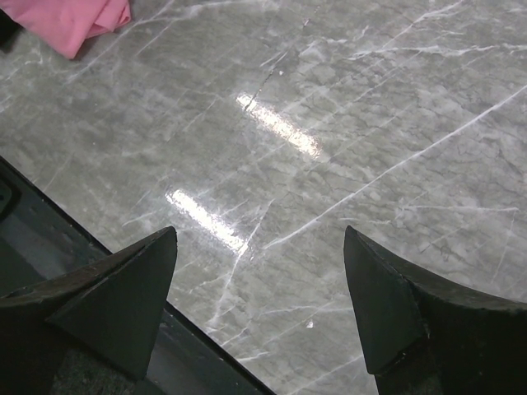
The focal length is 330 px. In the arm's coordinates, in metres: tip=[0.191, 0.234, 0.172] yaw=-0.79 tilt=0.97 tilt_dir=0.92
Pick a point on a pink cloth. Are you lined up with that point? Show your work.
Pink cloth: at (64, 22)
Spot straight below the gripper: (300, 229)
Error right in the image ≈ -0.247 m
Error up in the image ≈ 0.218 m
Image right, in the arm's axes = (cos(yaw), sin(yaw)) = (cos(-0.79), sin(-0.79)) = (0.704, -0.710)
Image up, in the arm's axes = (-sin(yaw), cos(yaw)) = (0.710, 0.704)
Move = error right × image right + error up × image up = -0.247 × (0.704, -0.710) + 0.218 × (0.710, 0.704) = (-0.019, 0.329) m
Target = tip + move = (0.191, 0.234) + (-0.019, 0.329) = (0.172, 0.563) m
Distance to move = √((-0.019)² + 0.329²) = 0.330 m
Lined up (within 0.02 m)? 0.330 ≥ 0.02, so no
